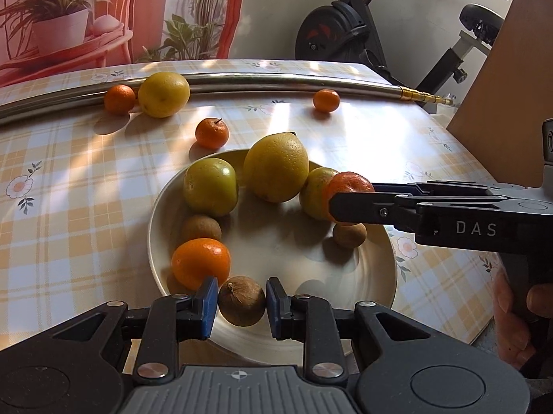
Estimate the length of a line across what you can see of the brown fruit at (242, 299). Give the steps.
Physical size ≈ 2.5 cm
Edges: (242, 275), (242, 327)
Size in pixels = 327 - 275 = 52 px
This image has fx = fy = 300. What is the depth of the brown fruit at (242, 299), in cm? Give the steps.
Depth = focal length * physical size / size in pixels = 300 * 2.5 / 52 = 14.4 cm
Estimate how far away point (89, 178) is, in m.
0.253
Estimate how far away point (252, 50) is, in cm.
143.9
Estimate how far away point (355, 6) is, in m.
0.981
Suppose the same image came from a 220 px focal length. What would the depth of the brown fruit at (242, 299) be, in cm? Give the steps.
Depth = focal length * physical size / size in pixels = 220 * 2.5 / 52 = 10.6 cm
